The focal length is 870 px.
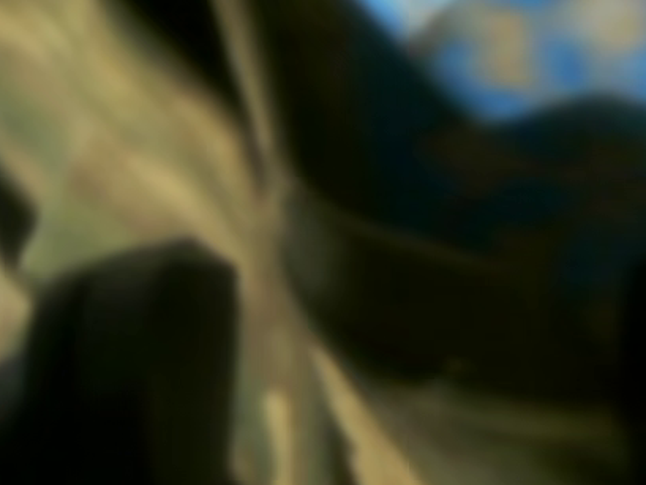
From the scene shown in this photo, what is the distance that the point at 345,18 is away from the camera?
4.81 inches

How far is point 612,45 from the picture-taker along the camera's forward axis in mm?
105

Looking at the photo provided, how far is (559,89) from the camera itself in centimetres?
10.2

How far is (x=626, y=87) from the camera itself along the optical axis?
0.327ft

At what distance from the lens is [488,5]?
0.364 ft

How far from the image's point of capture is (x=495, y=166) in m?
0.11
